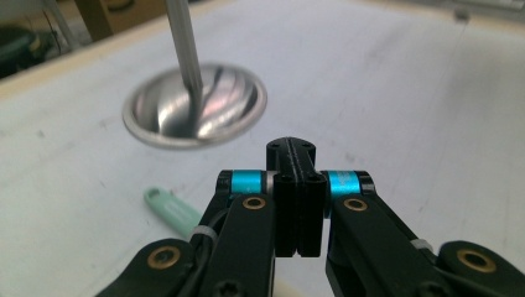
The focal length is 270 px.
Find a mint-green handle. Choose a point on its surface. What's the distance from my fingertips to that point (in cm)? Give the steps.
Where the fingertips would meet: at (285, 166), depth ≈ 11.4 cm
Mint-green handle: at (177, 213), depth ≈ 18.7 cm
Ahead = object depth − fingertip depth = 18.7 − 11.4 = 7.3 cm
Right of the fingertips ≈ -6.9 cm
Down from the fingertips ≈ 3.8 cm
Straight-line distance = √(ahead² + right² + down²) = √(7.3² + (-6.9)² + 3.8²) = 10.7 cm
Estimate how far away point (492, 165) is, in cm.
22.3
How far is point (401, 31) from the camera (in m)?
0.415
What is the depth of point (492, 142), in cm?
24.2
